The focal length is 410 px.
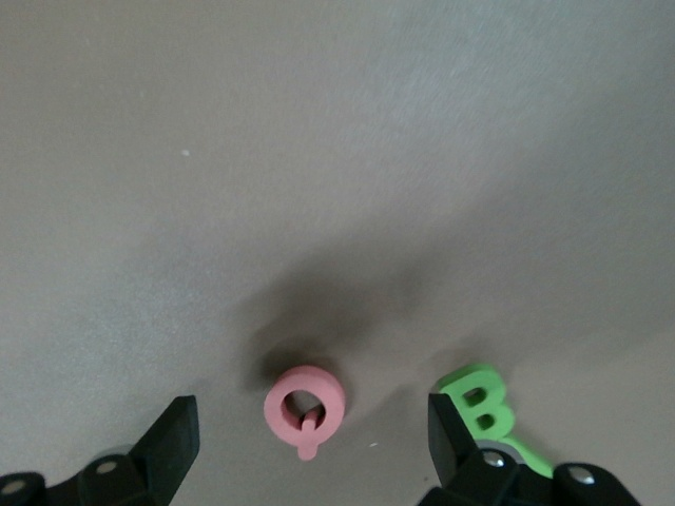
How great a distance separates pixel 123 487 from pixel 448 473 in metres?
0.09

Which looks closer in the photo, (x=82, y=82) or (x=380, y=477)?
(x=82, y=82)

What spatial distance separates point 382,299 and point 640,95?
12.5 centimetres

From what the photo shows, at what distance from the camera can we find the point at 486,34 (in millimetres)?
151

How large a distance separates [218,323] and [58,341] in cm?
7.3

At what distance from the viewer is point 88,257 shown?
170mm

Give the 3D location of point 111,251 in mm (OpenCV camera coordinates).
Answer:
(-96, -1, 170)

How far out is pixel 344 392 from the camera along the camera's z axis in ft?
0.57

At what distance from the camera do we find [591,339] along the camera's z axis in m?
0.17

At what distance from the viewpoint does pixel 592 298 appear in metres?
0.17

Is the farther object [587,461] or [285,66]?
[587,461]

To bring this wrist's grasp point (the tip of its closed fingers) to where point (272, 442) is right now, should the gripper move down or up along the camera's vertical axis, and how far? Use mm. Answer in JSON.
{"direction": "down", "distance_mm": 24}

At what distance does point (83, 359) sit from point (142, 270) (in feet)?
0.17

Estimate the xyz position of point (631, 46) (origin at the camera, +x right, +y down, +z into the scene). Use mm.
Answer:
(108, -77, 150)

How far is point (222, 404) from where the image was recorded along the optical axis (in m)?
0.18

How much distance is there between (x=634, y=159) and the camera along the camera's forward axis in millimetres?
156

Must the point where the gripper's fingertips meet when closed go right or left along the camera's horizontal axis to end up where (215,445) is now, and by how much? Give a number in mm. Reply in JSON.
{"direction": "left", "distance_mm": 45}

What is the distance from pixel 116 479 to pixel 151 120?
126mm

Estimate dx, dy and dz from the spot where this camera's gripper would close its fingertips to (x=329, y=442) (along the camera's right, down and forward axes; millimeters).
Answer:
(6, 23, 16)

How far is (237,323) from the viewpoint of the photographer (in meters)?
0.17

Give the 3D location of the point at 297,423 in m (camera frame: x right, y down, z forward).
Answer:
(-0.018, 0.073, 0.177)

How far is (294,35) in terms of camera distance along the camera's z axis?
0.504 ft

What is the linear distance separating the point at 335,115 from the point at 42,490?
14.5 cm

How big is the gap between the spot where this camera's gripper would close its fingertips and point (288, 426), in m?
0.02
